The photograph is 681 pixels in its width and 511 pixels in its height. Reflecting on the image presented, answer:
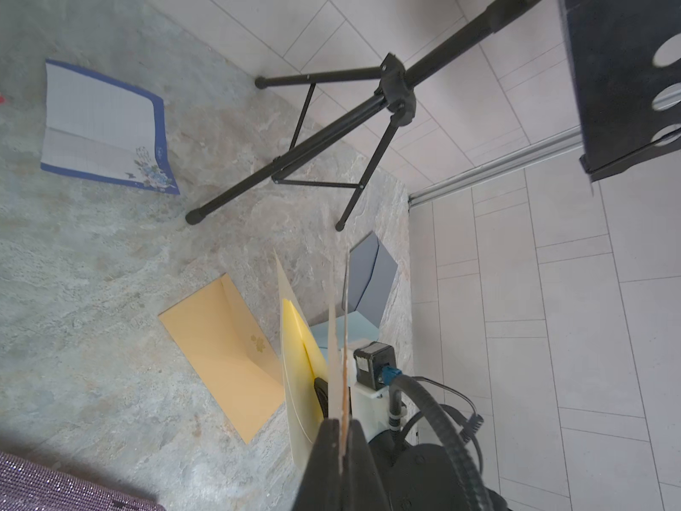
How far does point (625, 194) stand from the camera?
1.918 ft

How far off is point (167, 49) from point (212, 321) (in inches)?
15.02

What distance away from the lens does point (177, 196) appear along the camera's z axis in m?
0.410

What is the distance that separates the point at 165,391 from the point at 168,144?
313 mm

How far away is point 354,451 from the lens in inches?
2.88

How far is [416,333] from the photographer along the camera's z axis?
2.797ft

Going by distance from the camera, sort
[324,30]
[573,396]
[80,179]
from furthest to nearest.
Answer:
[573,396], [324,30], [80,179]

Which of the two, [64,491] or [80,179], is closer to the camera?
[64,491]

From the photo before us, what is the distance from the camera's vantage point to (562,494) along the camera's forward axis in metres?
0.560

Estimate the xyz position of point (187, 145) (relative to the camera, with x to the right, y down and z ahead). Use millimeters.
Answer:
(-228, -151, 432)

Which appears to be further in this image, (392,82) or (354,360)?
(392,82)

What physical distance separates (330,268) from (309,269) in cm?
5.6

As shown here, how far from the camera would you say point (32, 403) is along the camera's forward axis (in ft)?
0.910

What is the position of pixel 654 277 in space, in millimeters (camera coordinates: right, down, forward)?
(595, 40, 533)

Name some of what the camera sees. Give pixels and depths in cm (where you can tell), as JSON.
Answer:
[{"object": "blue-bordered sheet", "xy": [101, 128], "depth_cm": 36.0}, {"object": "yellow envelope", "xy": [296, 345]}]

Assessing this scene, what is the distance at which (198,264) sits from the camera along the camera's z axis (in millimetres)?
415

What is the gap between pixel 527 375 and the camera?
0.640 meters

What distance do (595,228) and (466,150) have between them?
0.321 m
